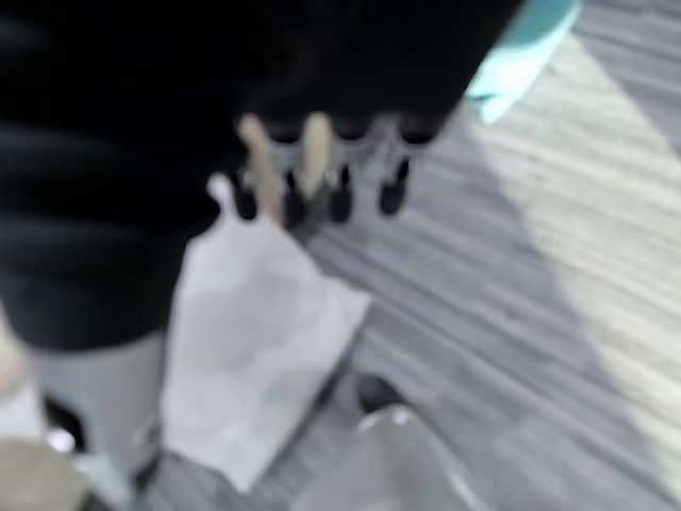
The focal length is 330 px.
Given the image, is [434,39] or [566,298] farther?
[566,298]

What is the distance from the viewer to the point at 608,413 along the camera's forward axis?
1.660ft

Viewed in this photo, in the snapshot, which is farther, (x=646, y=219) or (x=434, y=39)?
(x=646, y=219)

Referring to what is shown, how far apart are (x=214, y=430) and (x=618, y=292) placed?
0.664 meters

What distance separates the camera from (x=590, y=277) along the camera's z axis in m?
0.578

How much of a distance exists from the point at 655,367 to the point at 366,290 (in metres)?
0.465

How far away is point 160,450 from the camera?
0.079 m

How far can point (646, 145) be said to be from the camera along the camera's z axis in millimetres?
631

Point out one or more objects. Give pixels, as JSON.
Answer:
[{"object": "white cushion", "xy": [251, 340]}, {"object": "grey floor", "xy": [531, 320]}, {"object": "light blue cushion", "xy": [520, 53]}]

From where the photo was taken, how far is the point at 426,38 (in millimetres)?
69

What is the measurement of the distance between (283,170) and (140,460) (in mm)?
103

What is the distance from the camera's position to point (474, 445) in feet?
1.746

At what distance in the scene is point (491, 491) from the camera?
50.6 centimetres

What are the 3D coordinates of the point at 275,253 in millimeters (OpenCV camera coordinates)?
(-70, -25, 472)

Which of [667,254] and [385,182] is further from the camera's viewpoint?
[667,254]

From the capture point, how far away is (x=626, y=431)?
1.617ft

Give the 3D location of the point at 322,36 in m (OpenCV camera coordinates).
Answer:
(0.000, -0.045, 0.064)

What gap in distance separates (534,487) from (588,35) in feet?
3.020
